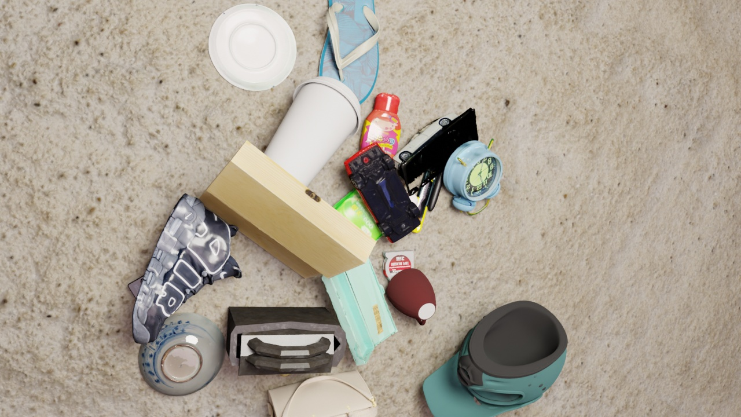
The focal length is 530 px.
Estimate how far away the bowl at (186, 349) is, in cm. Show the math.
Edge pixels: (138, 354), (225, 354)
Physical size parallel to the image plane ≈ 15.0 cm
Apparent size = 225 - 138 = 87 px
Depth = focal length × physical size / apparent size = 530 × 15.0 / 87 = 91.4 cm
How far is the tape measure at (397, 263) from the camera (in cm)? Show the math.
Edge pixels: (383, 266), (414, 266)
Physical size parallel to the image plane ≈ 6.1 cm
Apparent size = 414 - 383 = 31 px
Depth = focal length × physical size / apparent size = 530 × 6.1 / 31 = 104.3 cm
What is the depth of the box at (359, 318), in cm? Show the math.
Edge pixels: (331, 277), (366, 363)
Physical size parallel to the image plane ≈ 17.7 cm
Apparent size = √((366 - 331)² + (363 - 277)²) = 93 px
Depth = focal length × physical size / apparent size = 530 × 17.7 / 93 = 100.9 cm
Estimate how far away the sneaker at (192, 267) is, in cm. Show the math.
Edge pixels: (212, 211), (139, 343)
Physical size parallel to the image plane ≈ 25.3 cm
Apparent size = √((212 - 139)² + (343 - 211)²) = 151 px
Depth = focal length × physical size / apparent size = 530 × 25.3 / 151 = 88.8 cm
